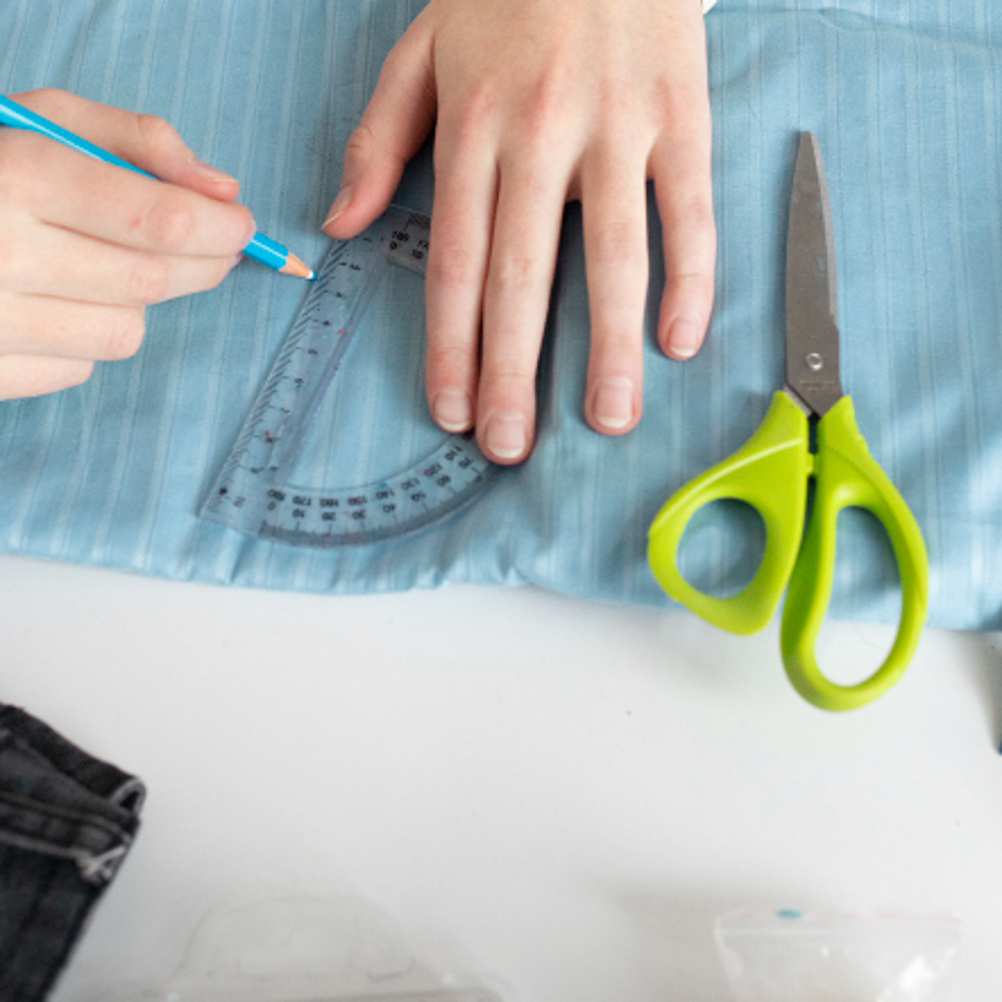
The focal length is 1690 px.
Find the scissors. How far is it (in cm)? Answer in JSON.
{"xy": [801, 474], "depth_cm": 48.4}
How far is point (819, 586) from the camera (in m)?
0.475
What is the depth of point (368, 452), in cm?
51.8
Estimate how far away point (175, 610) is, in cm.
50.5
